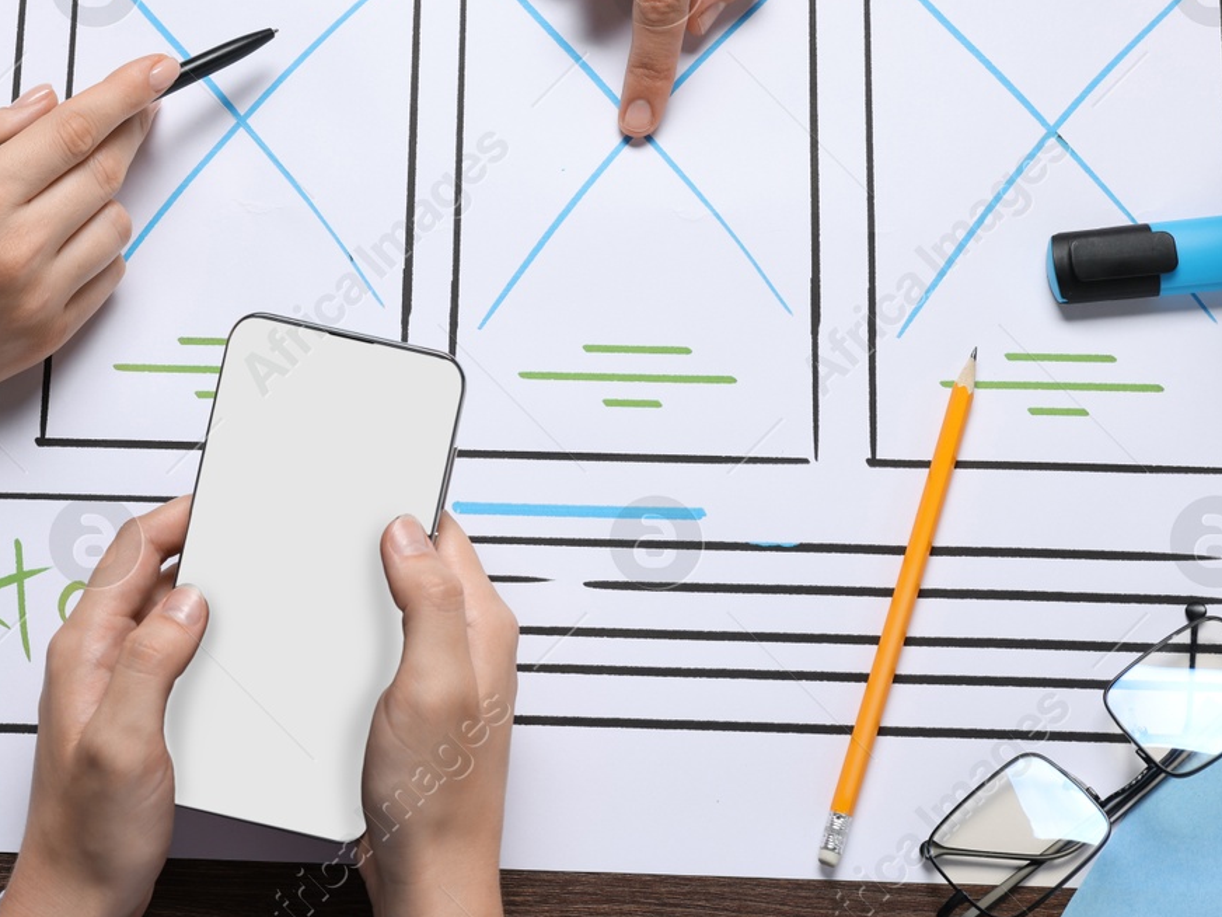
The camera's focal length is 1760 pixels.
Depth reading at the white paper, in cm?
59.5
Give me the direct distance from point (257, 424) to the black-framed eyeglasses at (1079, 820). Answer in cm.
28.3
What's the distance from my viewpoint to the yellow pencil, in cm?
56.4
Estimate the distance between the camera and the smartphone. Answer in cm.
54.6
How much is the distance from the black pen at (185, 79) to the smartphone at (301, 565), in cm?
17.3
